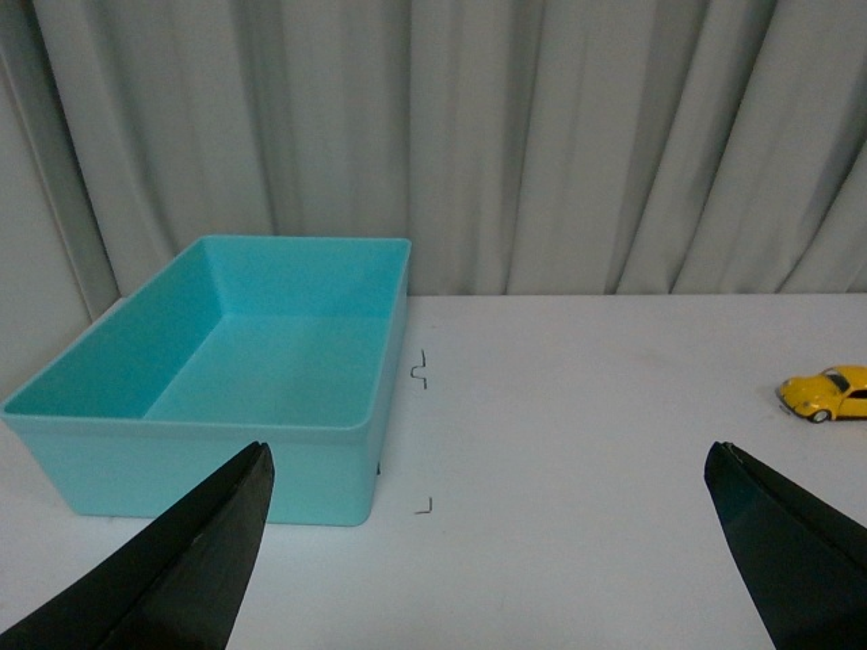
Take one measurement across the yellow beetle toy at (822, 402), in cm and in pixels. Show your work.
Physical size: about 4.3 cm
Opposite edges: (821, 372), (824, 420)
Size in pixels = sqrt((824 - 821)^2 + (420 - 372)^2) = 48 px
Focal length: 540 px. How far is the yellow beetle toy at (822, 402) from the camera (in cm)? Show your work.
Distance from the camera = focal length * physical size / size in pixels = 540 * 4.3 / 48 = 48.4 cm
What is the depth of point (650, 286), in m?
0.665
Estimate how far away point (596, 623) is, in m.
0.337
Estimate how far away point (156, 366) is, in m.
0.503
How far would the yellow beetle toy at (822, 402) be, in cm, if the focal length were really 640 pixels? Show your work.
Distance from the camera = focal length * physical size / size in pixels = 640 * 4.3 / 48 = 57.3 cm
